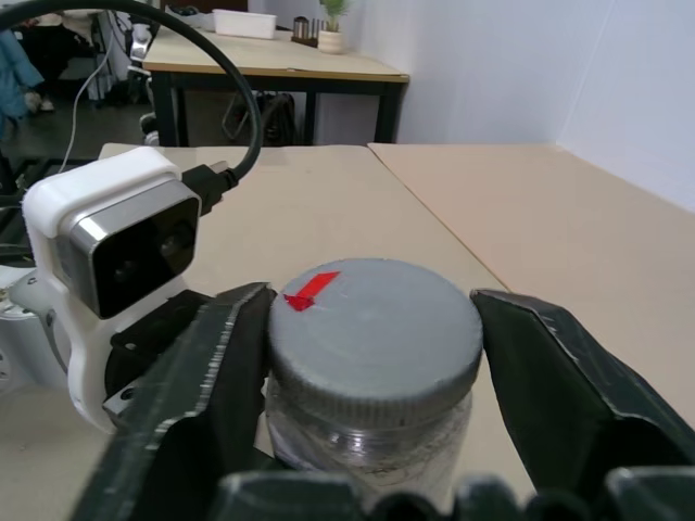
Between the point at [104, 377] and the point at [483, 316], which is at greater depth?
point at [104, 377]
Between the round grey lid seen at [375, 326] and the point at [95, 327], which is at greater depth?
point at [95, 327]
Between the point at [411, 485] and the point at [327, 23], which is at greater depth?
point at [327, 23]
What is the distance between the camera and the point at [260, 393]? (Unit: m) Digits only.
0.087
